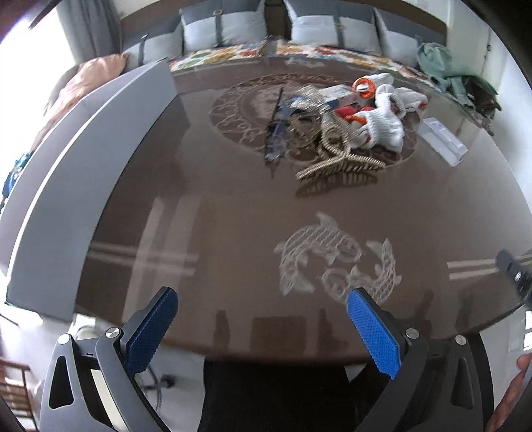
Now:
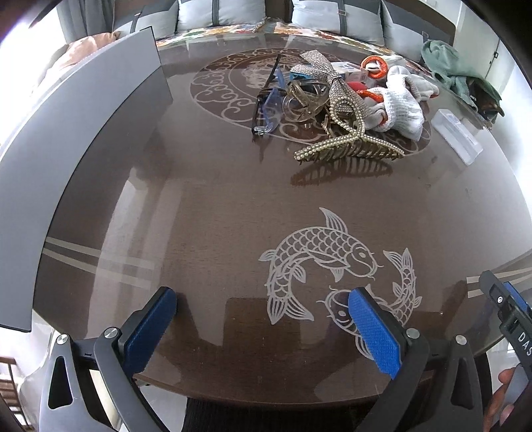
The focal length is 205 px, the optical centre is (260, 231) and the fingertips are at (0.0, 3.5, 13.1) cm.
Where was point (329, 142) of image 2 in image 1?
[322, 163]
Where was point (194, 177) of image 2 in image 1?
[219, 191]
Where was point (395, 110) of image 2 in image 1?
[377, 129]
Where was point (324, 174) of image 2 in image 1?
[321, 187]
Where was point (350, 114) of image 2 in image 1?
[339, 138]
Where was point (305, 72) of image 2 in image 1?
[302, 107]
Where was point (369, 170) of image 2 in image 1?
[358, 181]
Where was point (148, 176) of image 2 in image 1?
[180, 189]
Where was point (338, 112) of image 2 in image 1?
[329, 139]
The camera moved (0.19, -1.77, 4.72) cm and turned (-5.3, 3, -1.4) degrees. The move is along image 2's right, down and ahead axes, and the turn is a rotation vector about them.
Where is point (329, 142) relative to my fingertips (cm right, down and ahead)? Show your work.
Same point in image 1: (322, 163)
Lens distortion: too large to triangulate
Depth ≈ 13.0 cm
Right of the camera ≈ 4.9 cm
Down from the camera ≈ -6.3 cm
Offset = (right, down, depth) − fingertips = (4.9, -6.3, 13.0) − (0.0, 3.5, 13.1) = (4.9, -9.8, -0.1) cm
Between the fingers? no
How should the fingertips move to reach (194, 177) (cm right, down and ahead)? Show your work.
Same point in image 1: (219, 191)
Lens distortion: too large to triangulate
Depth ≈ 14.8 cm
Right of the camera ≈ -5.1 cm
Down from the camera ≈ -4.1 cm
Offset = (right, down, depth) − fingertips = (-5.1, -4.1, 14.8) − (0.0, 3.5, 13.1) = (-5.1, -7.6, 1.7) cm
Between the fingers? no
